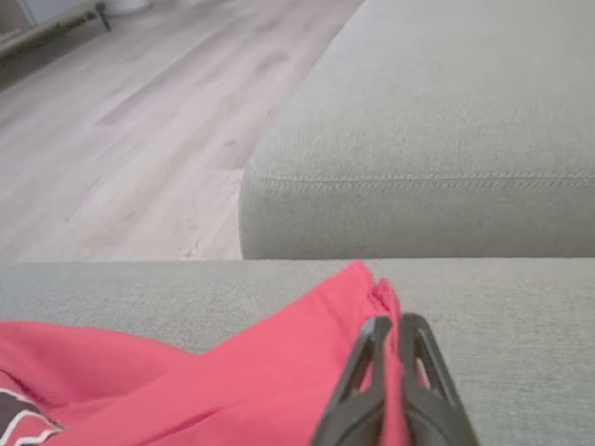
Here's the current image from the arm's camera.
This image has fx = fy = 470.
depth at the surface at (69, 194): 139 cm.
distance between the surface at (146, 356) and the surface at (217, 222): 90 cm.
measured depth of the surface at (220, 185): 124 cm.
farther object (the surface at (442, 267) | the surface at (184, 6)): The surface at (184, 6).
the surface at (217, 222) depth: 111 cm.
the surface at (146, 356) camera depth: 22 cm.
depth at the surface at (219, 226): 109 cm.
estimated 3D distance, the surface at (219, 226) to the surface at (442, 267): 85 cm.
